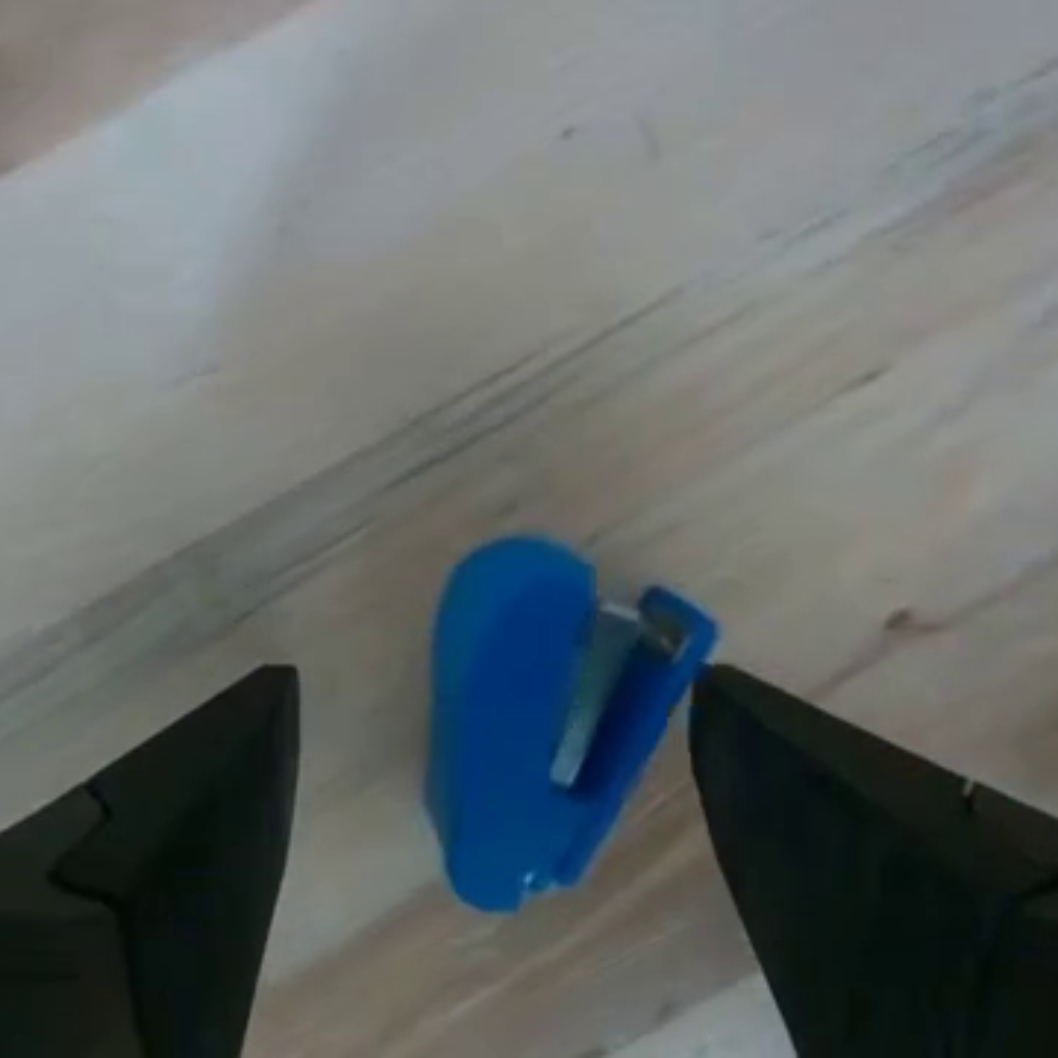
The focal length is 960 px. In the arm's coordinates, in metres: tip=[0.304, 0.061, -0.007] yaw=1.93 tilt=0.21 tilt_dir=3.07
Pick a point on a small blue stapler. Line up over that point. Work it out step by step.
Small blue stapler: at (533, 721)
Where the gripper would land: (502, 704)
Offset right in the image: about 0.003 m
Offset up in the image: about -0.001 m
Image right, in the arm's axes = (cos(yaw), sin(yaw)) = (cos(1.93), sin(1.93)) = (-0.352, 0.936)
Image up, in the arm's axes = (-sin(yaw), cos(yaw)) = (-0.936, -0.352)
Move = offset right * image right + offset up * image up = 0.003 * (-0.352, 0.936) + (-0.001) * (-0.936, -0.352) = (0.000, 0.003) m
New position = tip + move = (0.304, 0.061) + (0.000, 0.003) = (0.304, 0.064) m
Distance to move = sqrt(0.000^2 + 0.003^2) = 0.003 m
Lined up before moving (within 0.02 m)? 0.003 < 0.02, so yes
